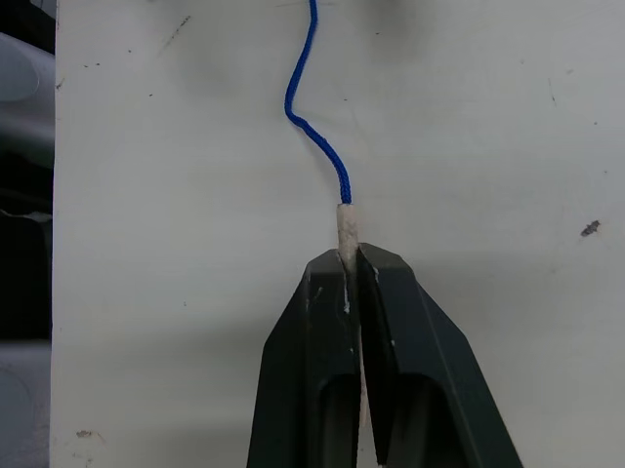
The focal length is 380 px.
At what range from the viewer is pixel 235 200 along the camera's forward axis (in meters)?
0.121

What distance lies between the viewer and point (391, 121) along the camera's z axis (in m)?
0.127

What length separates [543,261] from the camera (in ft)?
0.374

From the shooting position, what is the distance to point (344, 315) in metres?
0.068

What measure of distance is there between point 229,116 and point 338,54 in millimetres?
44

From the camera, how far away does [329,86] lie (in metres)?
0.130

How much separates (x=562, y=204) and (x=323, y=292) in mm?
93

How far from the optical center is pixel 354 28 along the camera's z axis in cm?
13.5

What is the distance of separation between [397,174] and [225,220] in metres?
0.056

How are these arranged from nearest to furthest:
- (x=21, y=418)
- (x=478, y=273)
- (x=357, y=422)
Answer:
(x=357, y=422) < (x=478, y=273) < (x=21, y=418)

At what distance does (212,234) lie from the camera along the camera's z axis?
11.8cm

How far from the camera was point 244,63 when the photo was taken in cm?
13.4

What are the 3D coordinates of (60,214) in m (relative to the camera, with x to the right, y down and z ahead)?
(-0.081, -0.005, 0.121)

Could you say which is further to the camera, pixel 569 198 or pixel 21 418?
pixel 21 418

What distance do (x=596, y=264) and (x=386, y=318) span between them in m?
0.087

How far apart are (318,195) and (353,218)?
0.023 metres

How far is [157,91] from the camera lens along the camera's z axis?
13.2 centimetres

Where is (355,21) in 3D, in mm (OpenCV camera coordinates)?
(15, -75, 136)

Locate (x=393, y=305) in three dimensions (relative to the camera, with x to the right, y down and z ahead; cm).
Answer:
(1.4, 1.3, 6.8)

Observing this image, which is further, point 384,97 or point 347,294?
point 384,97

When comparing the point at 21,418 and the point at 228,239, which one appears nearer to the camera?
the point at 228,239

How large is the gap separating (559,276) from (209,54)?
0.137 m

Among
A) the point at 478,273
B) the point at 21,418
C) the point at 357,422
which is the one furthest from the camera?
the point at 21,418
